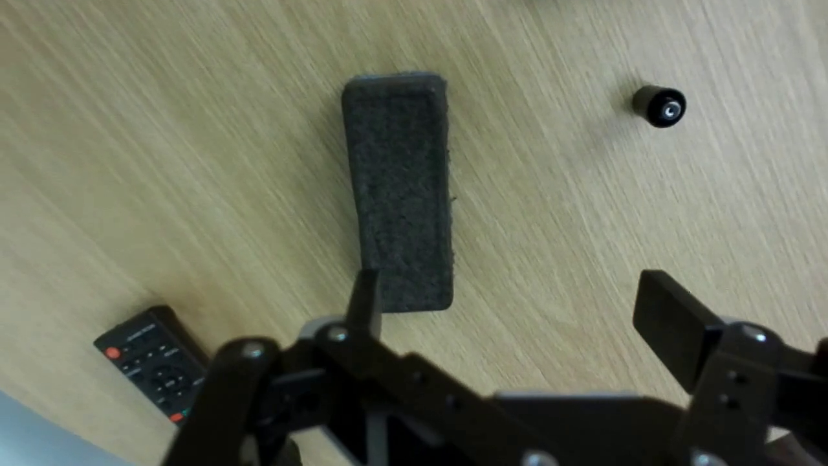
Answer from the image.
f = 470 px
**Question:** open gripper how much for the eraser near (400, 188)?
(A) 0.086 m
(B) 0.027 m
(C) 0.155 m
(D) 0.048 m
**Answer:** D

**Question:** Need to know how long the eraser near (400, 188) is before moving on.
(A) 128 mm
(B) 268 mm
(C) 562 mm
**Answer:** A

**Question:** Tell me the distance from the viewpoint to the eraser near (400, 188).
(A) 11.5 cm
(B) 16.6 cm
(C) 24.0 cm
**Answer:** C

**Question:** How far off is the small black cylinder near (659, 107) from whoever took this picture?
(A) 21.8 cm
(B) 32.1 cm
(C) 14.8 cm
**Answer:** A

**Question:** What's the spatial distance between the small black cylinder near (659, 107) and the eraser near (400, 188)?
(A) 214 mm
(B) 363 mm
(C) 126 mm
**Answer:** C

